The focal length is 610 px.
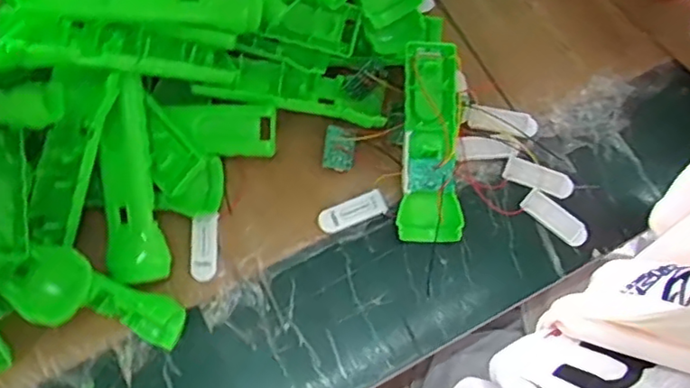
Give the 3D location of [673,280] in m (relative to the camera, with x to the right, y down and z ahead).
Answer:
(0.166, 0.044, 0.310)

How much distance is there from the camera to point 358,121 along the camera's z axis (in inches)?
20.18

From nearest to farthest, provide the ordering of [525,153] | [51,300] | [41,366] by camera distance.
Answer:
[51,300] < [41,366] < [525,153]

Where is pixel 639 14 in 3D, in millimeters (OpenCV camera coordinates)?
(264, -161, 549)

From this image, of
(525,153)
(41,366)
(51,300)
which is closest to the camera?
(51,300)

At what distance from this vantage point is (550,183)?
20.45 inches

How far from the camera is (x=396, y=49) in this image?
1.725 feet

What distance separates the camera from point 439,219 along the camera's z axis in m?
0.49

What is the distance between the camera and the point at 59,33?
0.44 m

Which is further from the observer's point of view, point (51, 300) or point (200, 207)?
point (200, 207)

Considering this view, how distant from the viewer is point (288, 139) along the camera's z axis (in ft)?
1.70

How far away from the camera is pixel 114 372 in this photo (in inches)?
18.48

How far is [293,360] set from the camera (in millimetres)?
476

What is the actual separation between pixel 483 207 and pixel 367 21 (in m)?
0.18

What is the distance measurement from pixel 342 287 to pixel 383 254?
0.140ft

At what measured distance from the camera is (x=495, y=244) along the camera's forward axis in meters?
0.51

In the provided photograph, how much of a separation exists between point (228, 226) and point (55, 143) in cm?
14.4

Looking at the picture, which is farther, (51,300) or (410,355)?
(410,355)

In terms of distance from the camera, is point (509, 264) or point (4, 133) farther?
point (509, 264)

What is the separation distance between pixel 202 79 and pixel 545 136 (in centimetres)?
29.5

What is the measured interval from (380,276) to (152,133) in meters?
0.21

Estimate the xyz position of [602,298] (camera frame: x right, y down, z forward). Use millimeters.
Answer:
(140, 57, 332)

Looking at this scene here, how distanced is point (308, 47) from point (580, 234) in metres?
0.27
